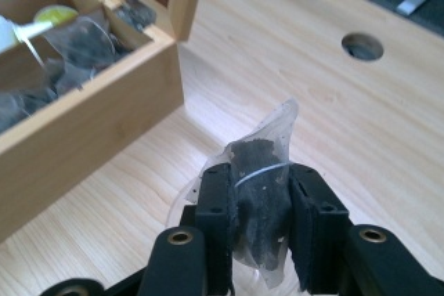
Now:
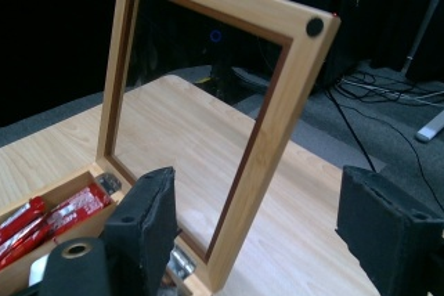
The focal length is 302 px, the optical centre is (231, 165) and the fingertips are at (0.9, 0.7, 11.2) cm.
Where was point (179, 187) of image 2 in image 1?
out of view
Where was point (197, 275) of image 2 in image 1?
[157, 26]
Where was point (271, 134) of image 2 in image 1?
out of view
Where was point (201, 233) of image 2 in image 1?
out of view
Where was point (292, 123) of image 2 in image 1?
out of view
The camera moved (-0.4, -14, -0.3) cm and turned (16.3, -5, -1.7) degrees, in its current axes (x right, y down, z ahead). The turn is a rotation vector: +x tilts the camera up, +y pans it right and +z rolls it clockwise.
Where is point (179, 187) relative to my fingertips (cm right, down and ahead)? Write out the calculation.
Match in image 1: out of view, so can't triangulate
Depth by eye ≈ 28.4 cm
Right of the camera = (x − centre x) × depth / focal length = (179 − 231) × 28.4 / 302 = -4.9 cm
Down from the camera = (y − centre y) × depth / focal length = (187 − 165) × 28.4 / 302 = 2.1 cm
Offset = (right, down, depth) − fingertips = (-4.9, 2.1, 28.4) − (0.9, 0.7, 11.2) = (-5.8, 1.4, 17.2) cm
Between the fingers? no
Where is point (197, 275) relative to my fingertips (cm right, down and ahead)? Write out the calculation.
Match in image 1: (157, 26)
Lens distortion: small
Without the rotation = (157, 26) rotated by (-16.3, 5, 1.7) degrees = (192, 120)
Shift in y = 120 − 275 = -155 px
Pixels from centre = 120 − 165 = -45 px
Depth = (focal length × move down − pixels from centre × move ahead) / shift = (302 × (-14) − (-45) × (-0.3)) / (-155) = (-4228 − 13.5) / (-155) = -4241.5 / (-155) = 27.4 cm
Right of the camera ≈ -3.2 cm
Down from the camera ≈ 10.1 cm
Offset = (right, down, depth) − fingertips = (-3.2, 10.1, 27.4) − (0.9, 0.7, 11.2) = (-4.1, 9.4, 16.2) cm
Between the fingers? no
